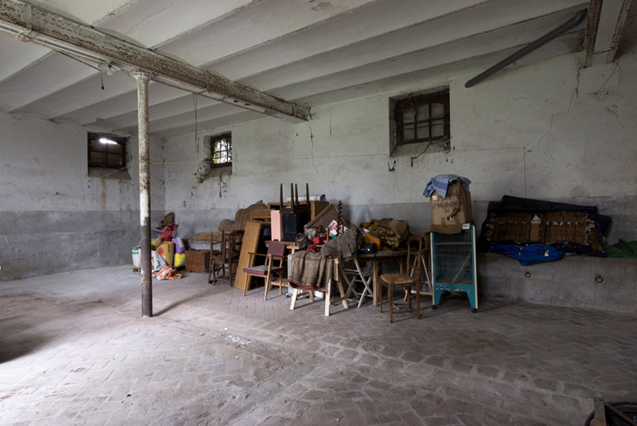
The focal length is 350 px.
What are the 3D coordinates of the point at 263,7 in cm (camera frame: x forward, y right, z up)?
(416, -66, 244)

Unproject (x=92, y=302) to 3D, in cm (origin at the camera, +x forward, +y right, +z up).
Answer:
(582, -377, -150)

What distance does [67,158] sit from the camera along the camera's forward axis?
8883 mm

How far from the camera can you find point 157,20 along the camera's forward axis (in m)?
4.35

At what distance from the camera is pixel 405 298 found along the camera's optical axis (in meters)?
5.68

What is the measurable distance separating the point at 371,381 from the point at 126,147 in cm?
999

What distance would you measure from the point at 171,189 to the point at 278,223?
19.7 feet

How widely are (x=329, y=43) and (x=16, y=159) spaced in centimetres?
775

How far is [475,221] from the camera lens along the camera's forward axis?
6.22m

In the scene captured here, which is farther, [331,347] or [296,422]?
[331,347]

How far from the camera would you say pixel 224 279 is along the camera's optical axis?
7496 millimetres

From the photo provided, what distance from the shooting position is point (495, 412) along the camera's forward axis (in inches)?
103

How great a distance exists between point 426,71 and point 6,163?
9142 millimetres

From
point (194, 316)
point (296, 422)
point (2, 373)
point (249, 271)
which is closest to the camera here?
point (296, 422)

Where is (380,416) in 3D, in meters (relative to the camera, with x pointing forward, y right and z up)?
(2.58, 0.46, -1.50)

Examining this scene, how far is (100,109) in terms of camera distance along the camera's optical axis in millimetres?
8008

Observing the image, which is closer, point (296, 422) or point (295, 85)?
point (296, 422)

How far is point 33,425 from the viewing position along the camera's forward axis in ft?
8.38

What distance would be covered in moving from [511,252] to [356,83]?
394 cm

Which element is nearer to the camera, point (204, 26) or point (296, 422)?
point (296, 422)

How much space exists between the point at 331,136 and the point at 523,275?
455 cm

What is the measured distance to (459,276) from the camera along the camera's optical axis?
523 centimetres

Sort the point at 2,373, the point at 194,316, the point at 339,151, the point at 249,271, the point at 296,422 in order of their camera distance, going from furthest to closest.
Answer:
the point at 339,151
the point at 249,271
the point at 194,316
the point at 2,373
the point at 296,422
